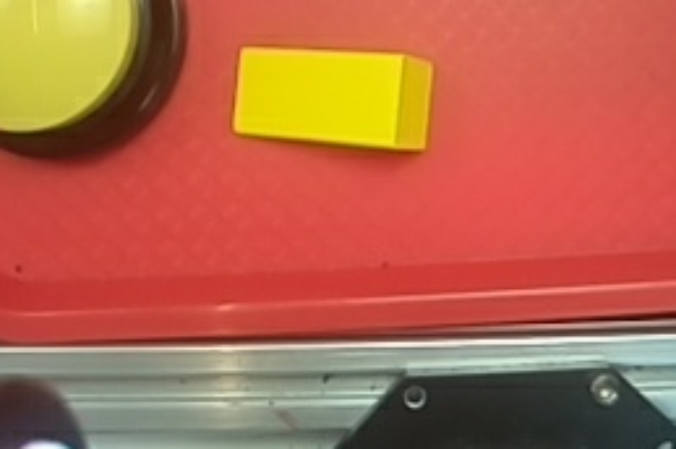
Input: What's the range from the camera to the yellow button at (32, 22)?
Output: Around 26.4 cm
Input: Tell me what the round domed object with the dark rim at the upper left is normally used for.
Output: Being pressed, as a push button
Input: Before I go further, how long is the object at (335, 100)?
Output: Around 6.5 cm
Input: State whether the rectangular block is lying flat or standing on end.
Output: Lying flat
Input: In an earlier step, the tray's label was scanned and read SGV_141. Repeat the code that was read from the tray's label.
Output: The tray's label read SGV_141.
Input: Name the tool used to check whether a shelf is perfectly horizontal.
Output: A spirit level
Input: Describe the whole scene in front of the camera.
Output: A yellow rectangular block lies on a textured red tray, with part of a yellow dome-shaped button in a dark rim at the upper left. Below the tray's edge there is a silver metal rail and a black plate with screw holes. A dark rounded shape is partly visible in the bottom left corner.
Input: What does the object at (335, 100) measure across?
Output: Around 3.0 cm
